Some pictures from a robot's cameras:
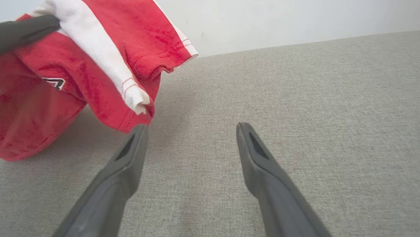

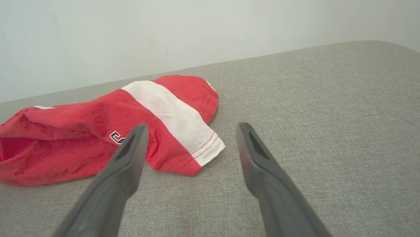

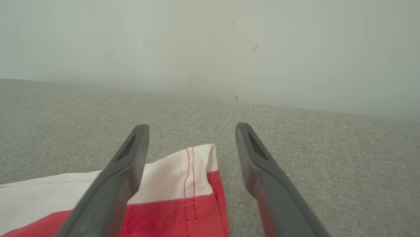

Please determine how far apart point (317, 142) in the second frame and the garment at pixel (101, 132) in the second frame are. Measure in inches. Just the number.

8

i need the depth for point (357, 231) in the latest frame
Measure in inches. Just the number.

4

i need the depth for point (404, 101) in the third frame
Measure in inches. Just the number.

13

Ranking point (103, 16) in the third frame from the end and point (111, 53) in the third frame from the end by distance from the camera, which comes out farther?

point (103, 16) in the third frame from the end

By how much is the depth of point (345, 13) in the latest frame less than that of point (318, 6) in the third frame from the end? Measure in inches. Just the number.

9

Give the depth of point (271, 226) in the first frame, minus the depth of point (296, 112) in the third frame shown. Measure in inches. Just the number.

-5

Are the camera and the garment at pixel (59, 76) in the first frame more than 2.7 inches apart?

Yep.

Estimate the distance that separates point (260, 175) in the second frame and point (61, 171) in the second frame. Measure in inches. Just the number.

9

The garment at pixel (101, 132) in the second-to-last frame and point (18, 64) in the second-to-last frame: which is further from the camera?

point (18, 64) in the second-to-last frame

